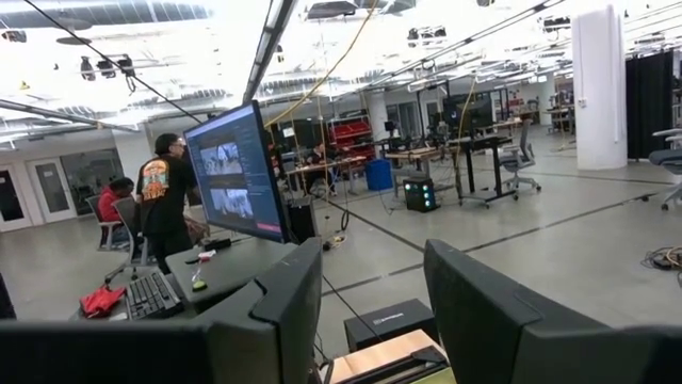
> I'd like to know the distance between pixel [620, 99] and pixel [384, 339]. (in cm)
530.5 cm.
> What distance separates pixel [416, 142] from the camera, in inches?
238.6 in.
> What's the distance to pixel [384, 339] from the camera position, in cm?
204.6 cm.
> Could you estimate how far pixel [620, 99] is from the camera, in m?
4.988 m.
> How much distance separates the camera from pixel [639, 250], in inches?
117.7 in.
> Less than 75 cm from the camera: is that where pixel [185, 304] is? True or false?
False.
